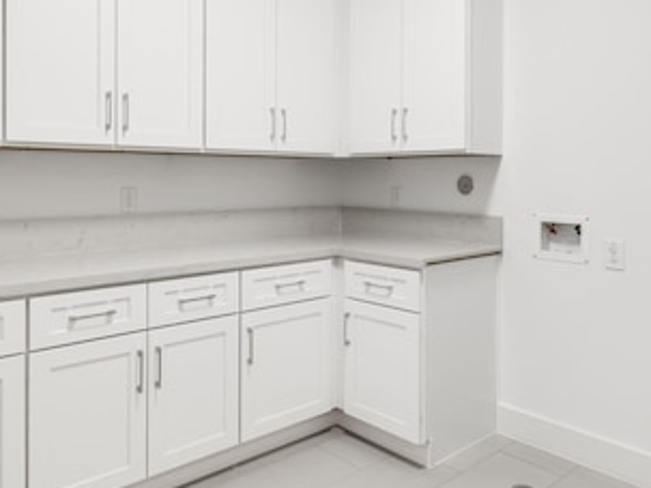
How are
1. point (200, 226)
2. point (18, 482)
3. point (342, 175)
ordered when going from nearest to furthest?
point (18, 482)
point (200, 226)
point (342, 175)

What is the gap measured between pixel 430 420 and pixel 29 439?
1.60m

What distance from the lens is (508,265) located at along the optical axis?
2.88 meters

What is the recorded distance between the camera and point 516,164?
9.12ft

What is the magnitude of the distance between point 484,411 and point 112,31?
2455mm

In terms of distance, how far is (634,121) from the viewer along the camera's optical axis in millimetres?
2379

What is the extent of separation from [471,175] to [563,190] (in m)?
0.51

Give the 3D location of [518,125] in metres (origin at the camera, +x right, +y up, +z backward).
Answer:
(0.95, 0.59, -2.75)

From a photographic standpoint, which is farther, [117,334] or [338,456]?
[338,456]

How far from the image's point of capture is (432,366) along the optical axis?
2591 millimetres

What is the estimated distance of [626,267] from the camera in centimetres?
247

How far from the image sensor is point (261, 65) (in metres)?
2.73

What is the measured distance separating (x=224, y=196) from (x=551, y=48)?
1.84 meters

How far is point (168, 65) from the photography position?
2.40m

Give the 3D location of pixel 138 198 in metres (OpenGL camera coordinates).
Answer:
(-0.93, 0.24, -2.78)

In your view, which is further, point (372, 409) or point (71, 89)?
point (372, 409)

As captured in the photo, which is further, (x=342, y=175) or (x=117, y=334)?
(x=342, y=175)

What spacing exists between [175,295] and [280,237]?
1.17 metres

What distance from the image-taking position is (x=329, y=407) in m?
2.88

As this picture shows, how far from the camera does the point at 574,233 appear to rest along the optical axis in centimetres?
266

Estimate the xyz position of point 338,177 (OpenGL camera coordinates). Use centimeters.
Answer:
(8, 47, -378)

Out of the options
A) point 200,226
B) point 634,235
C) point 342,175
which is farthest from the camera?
point 342,175

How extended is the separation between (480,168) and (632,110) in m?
0.77
